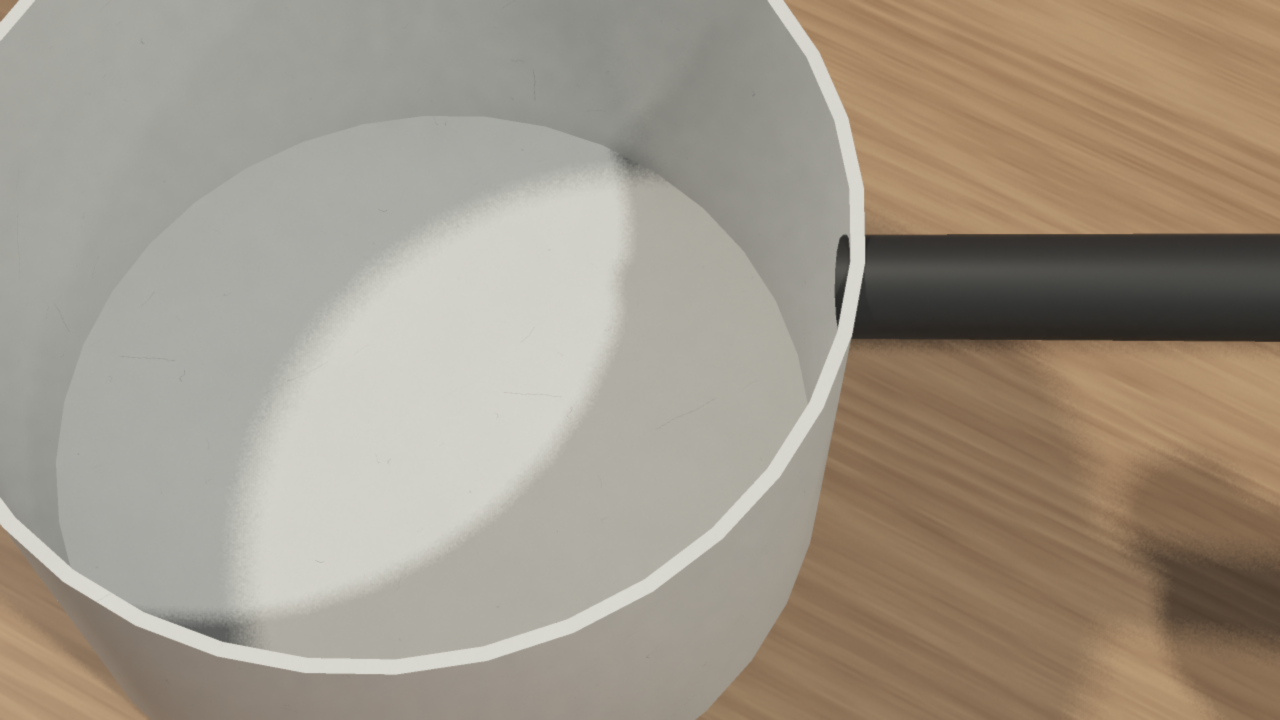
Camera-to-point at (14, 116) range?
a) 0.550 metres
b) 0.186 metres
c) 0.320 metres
a
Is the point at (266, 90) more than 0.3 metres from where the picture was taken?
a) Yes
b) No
a
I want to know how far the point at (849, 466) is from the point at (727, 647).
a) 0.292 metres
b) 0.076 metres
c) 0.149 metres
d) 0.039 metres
b
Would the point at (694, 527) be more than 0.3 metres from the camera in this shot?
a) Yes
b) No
a
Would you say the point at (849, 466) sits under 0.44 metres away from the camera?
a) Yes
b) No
b
